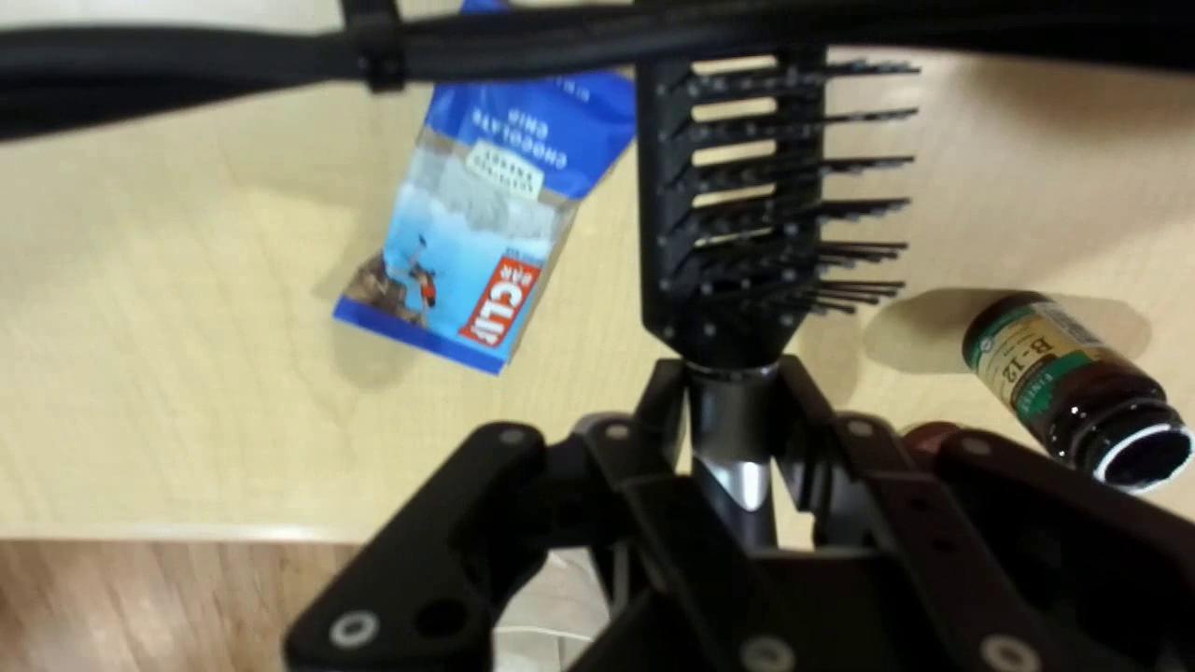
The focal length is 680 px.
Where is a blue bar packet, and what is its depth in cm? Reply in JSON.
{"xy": [495, 223], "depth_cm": 26.8}
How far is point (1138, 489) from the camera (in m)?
0.264
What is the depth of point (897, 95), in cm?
26.3
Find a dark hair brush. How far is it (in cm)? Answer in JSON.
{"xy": [724, 327], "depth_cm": 14.5}
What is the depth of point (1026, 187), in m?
0.285
